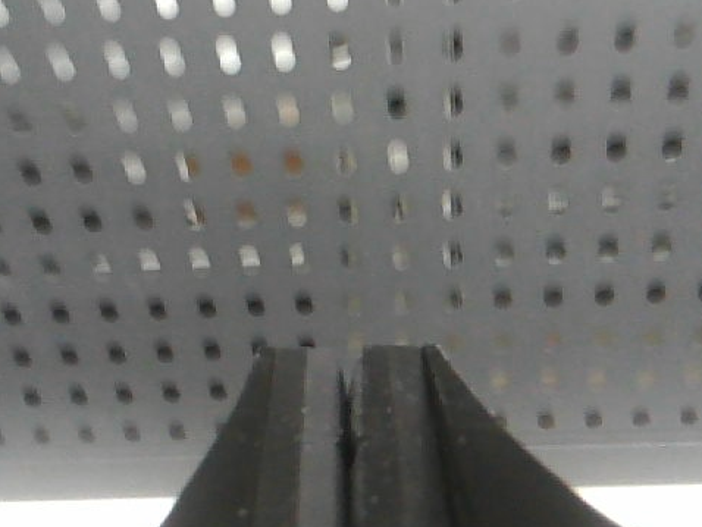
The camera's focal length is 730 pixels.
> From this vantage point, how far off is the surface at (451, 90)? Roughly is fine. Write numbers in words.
twenty centimetres
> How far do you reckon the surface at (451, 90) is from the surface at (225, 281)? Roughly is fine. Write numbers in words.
nine centimetres
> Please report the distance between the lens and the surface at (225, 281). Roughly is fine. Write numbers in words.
twenty-three centimetres
